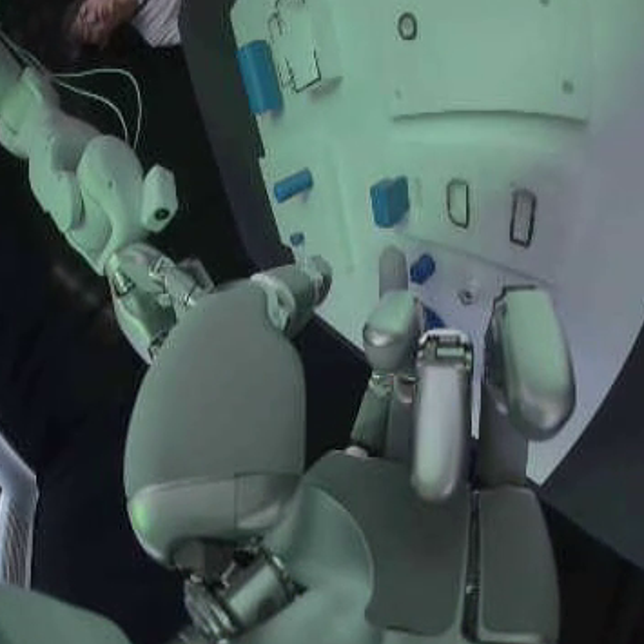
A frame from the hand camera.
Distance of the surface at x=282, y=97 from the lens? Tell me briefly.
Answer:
About 7.6 inches.
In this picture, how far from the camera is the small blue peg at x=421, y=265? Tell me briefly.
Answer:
Approximately 5.9 inches.
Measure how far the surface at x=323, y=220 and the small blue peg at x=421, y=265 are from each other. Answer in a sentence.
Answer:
My estimate is 4.3 inches.
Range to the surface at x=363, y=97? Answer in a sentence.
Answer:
I'd estimate 5.2 inches.
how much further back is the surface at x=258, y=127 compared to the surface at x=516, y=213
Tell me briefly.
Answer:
Looks like 6.1 inches.
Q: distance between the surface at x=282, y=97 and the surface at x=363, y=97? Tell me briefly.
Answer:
4.1 inches
